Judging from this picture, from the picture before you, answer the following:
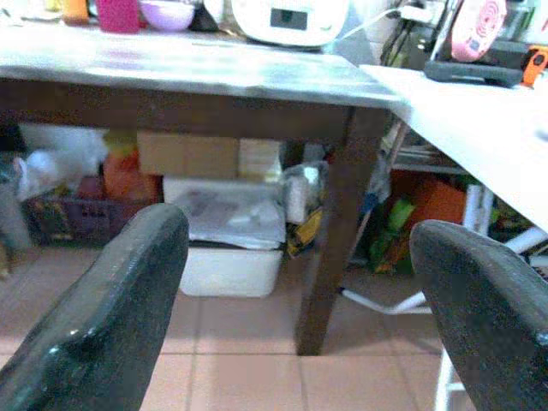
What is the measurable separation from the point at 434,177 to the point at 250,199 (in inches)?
21.92

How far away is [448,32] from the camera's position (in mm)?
803

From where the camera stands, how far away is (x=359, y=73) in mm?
688

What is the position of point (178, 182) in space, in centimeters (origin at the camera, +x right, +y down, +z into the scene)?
(-31.1, -6.6, 109.5)

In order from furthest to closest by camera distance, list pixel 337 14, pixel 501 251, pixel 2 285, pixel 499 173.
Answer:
pixel 2 285
pixel 337 14
pixel 499 173
pixel 501 251

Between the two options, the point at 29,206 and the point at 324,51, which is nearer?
the point at 324,51

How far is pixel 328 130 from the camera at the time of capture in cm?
59.4

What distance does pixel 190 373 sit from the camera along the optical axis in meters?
0.876

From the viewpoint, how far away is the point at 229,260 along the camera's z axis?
98.9 cm

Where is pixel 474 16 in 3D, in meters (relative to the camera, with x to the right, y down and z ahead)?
(0.429, -0.407, 0.756)

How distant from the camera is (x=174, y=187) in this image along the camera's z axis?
110.1cm

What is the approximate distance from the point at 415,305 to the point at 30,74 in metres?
0.897

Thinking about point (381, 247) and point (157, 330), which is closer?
point (157, 330)

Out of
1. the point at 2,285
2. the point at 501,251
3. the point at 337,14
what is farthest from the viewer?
the point at 2,285

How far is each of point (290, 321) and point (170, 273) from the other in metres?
1.008

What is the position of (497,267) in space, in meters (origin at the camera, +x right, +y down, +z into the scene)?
(0.045, 0.013, 0.071)

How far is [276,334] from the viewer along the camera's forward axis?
39.10 inches

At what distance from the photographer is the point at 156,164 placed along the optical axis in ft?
3.545

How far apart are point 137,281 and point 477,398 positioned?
0.074m

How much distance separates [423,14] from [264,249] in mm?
743

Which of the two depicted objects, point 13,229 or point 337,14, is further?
point 13,229

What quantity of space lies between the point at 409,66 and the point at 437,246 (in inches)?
42.89

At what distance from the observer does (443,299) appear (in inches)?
3.39
